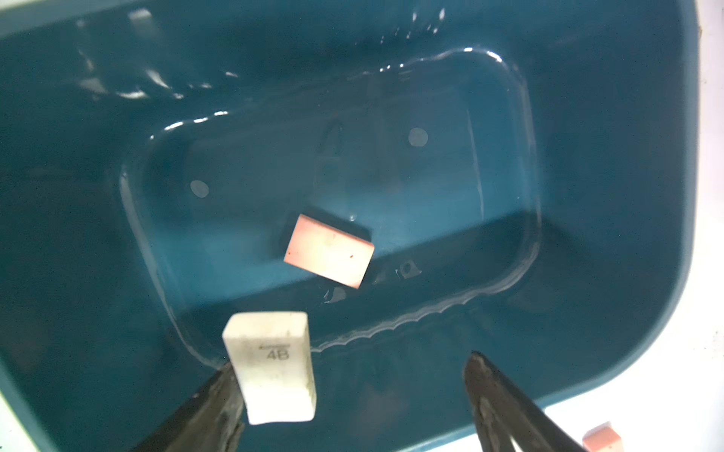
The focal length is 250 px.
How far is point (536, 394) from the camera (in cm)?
10.4
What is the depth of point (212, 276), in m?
0.140
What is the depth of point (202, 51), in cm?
9.0
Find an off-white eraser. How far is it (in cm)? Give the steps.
Pixel: (265, 338)
Endpoints: (234, 371), (311, 362)
Size in pixels = √((311 - 234)² + (371 - 362)²) = 78 px
True size ≈ 2.3 cm
Depth = focal length × true size / size in pixels = 250 × 2.3 / 78 = 7.4 cm
